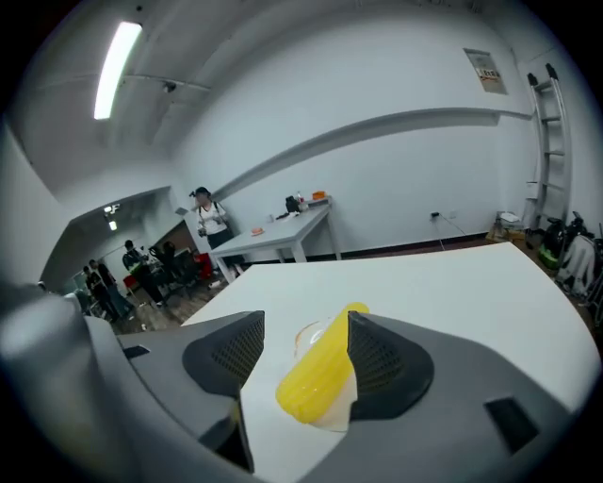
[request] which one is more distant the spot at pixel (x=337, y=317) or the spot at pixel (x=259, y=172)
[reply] the spot at pixel (x=259, y=172)
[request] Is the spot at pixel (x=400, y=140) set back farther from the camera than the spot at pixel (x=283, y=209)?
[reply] no
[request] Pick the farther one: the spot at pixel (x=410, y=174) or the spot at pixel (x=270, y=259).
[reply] the spot at pixel (x=270, y=259)
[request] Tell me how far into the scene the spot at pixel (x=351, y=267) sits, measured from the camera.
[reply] about 352 millimeters
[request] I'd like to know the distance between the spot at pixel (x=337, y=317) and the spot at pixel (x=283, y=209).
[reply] about 1792 millimeters
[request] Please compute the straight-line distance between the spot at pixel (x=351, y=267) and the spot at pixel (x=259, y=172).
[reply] about 1834 millimeters
